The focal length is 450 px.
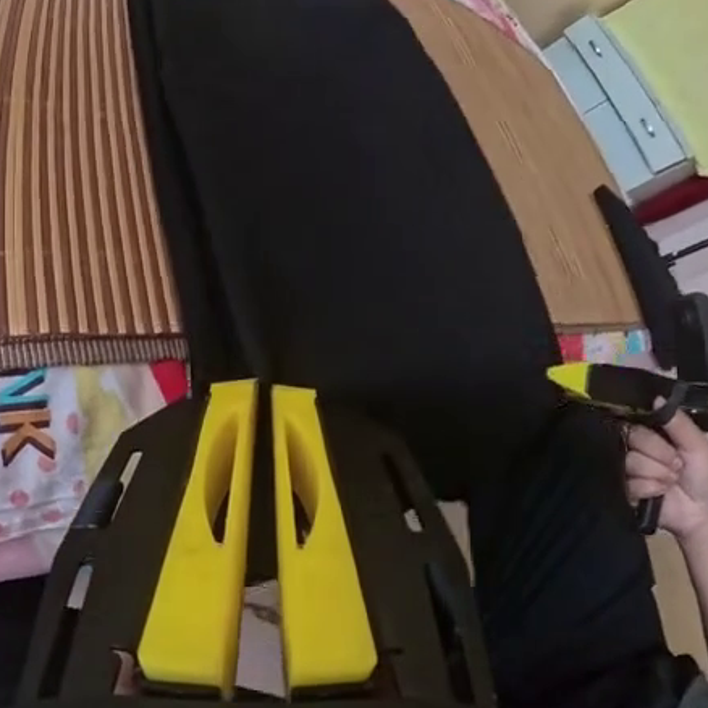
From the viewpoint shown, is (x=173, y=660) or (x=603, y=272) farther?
(x=603, y=272)

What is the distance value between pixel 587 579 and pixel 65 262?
54.1 centimetres

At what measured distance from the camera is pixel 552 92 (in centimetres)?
100.9

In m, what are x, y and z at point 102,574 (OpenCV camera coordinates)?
(-0.041, 0.037, 0.062)

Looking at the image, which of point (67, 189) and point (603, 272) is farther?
point (603, 272)

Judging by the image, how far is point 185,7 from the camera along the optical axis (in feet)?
0.91

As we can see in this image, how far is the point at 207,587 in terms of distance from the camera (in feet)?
0.21

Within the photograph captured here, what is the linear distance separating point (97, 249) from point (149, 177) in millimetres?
59

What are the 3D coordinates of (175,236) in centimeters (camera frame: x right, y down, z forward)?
(-8.7, -6.0, 21.3)

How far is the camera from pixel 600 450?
20.43 inches

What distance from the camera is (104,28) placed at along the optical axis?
0.23 m

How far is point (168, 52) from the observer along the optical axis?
0.825 ft

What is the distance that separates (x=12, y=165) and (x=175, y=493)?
193 millimetres

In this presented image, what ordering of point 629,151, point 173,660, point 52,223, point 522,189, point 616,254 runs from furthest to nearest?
1. point 629,151
2. point 616,254
3. point 522,189
4. point 52,223
5. point 173,660

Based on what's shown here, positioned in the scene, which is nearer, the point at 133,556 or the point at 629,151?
the point at 133,556

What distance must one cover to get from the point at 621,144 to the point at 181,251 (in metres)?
2.14

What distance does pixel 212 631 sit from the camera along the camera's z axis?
0.192ft

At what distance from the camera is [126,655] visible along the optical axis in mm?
52

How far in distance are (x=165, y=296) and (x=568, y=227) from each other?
657mm

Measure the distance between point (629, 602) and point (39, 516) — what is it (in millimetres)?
543

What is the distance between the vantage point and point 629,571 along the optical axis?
0.42m

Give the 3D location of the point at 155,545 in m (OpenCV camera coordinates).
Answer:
(-0.034, 0.034, 0.070)

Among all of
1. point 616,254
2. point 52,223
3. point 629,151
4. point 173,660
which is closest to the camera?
point 173,660
